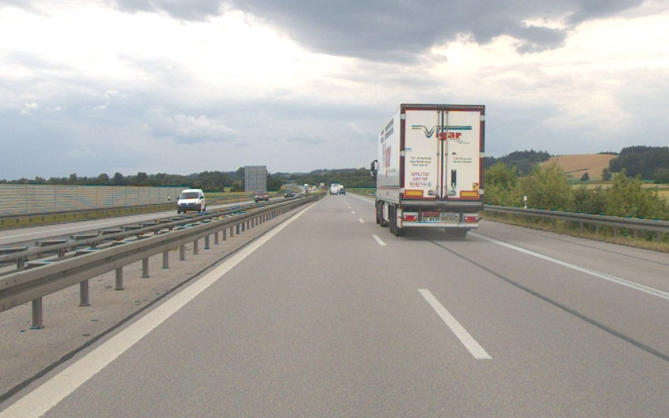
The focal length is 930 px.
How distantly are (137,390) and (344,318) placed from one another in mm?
4264

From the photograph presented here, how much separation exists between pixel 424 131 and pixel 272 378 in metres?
20.4

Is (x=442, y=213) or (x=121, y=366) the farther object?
(x=442, y=213)

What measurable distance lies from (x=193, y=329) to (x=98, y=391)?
3.24m

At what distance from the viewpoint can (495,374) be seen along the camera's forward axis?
304 inches

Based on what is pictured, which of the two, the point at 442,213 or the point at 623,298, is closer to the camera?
the point at 623,298

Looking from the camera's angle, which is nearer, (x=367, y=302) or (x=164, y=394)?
(x=164, y=394)

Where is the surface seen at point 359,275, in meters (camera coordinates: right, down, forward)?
(0.44, 1.12, 16.51)

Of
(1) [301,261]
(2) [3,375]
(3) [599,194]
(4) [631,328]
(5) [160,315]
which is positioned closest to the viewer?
(2) [3,375]

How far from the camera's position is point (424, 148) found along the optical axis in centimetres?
2742

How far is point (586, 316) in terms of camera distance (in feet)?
37.1

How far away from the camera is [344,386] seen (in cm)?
726

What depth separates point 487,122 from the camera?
90.3 ft

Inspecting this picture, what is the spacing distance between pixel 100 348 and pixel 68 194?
5656 centimetres

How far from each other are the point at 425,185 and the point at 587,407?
2104 cm

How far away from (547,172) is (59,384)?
141ft

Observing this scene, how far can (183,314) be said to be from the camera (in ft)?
37.2

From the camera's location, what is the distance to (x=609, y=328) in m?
10.3

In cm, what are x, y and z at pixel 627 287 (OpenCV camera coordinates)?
(465, 119, 1478)

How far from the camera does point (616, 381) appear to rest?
745cm

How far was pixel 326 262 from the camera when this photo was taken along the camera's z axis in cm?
1909

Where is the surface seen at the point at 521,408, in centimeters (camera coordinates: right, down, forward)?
(131, 133, 653)

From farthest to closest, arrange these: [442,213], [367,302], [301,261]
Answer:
[442,213] → [301,261] → [367,302]
